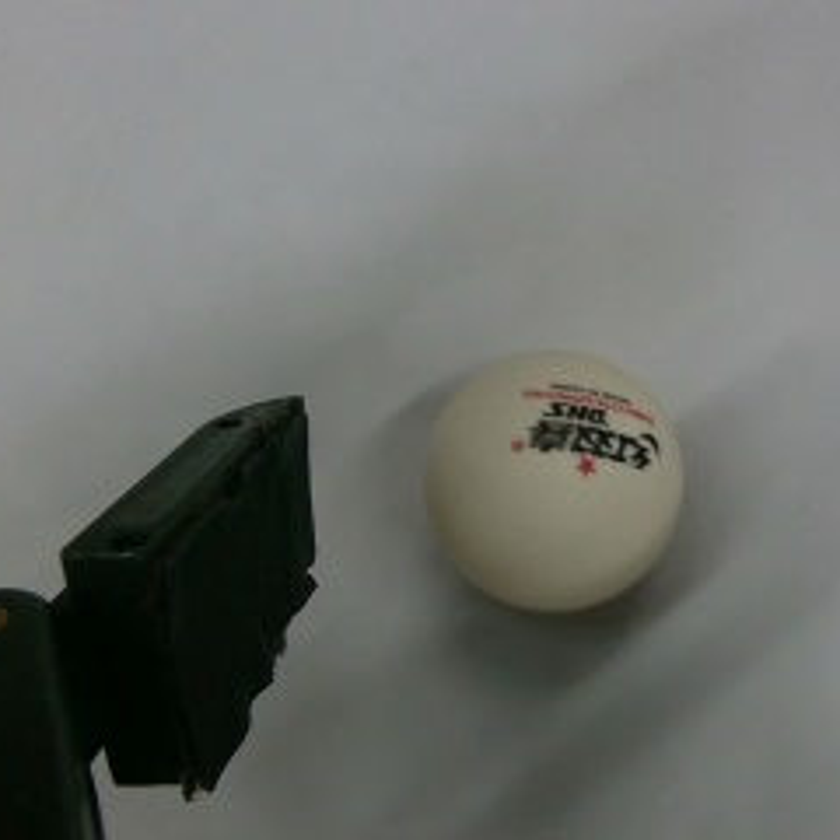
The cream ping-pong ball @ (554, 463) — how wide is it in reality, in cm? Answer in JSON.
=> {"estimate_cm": 3.5}
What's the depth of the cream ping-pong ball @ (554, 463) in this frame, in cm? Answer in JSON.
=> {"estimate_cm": 9.8}
